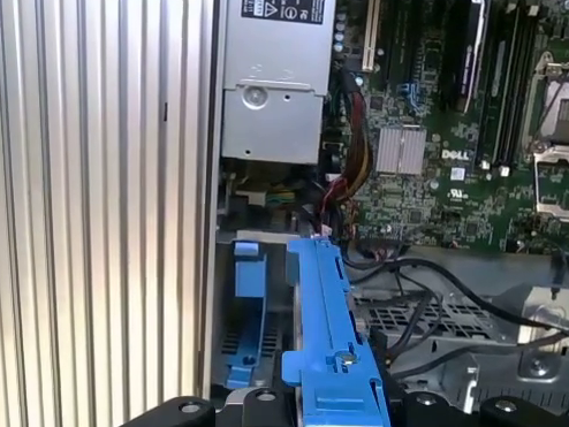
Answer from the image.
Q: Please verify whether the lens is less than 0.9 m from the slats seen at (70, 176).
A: Yes.
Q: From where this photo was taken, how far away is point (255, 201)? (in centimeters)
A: ~38.0 cm.
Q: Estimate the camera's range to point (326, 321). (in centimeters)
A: ~15.1 cm.
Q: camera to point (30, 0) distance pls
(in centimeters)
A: ~46.7 cm.
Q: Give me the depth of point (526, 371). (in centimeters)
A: ~40.1 cm.
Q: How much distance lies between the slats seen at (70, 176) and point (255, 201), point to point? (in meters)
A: ~0.243 m.
